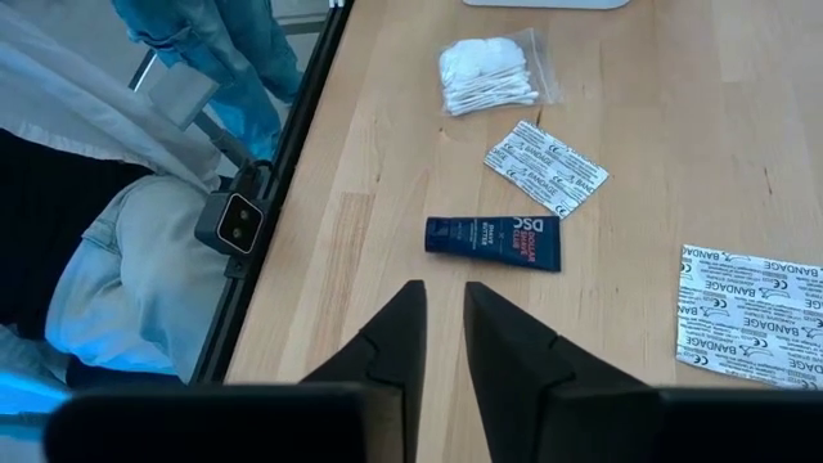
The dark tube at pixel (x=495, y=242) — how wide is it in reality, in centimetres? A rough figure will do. Probably around 3 centimetres.
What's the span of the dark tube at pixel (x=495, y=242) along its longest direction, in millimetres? Roughly 102 millimetres at its longest.
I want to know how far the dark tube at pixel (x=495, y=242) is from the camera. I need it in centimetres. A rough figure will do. Approximately 31 centimetres.
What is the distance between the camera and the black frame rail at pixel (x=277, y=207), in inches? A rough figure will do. Roughly 16 inches from the viewpoint.
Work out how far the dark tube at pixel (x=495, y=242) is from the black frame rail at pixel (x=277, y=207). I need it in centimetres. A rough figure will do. roughly 22 centimetres
